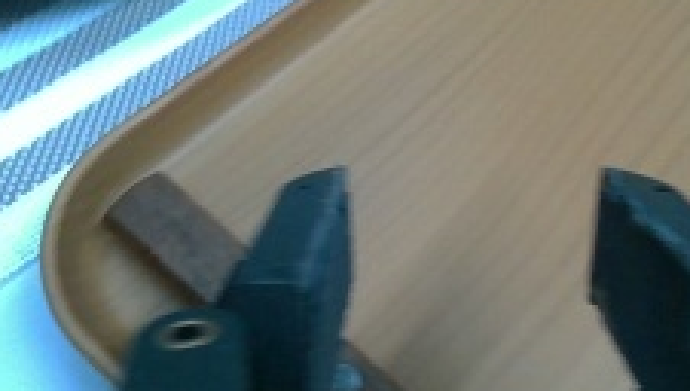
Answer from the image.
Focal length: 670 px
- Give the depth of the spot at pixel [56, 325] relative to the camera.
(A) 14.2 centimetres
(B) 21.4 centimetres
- (A) 14.2 centimetres
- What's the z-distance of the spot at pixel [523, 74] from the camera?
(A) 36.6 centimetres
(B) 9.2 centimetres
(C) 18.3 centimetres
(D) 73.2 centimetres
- (C) 18.3 centimetres
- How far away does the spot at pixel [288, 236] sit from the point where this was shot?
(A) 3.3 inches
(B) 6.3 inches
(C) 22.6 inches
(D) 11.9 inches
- (A) 3.3 inches
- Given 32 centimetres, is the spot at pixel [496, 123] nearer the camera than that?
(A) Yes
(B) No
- (A) Yes
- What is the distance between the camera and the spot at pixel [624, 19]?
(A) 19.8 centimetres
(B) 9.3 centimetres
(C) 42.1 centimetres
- (A) 19.8 centimetres
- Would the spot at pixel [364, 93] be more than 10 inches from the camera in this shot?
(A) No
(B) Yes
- (A) No
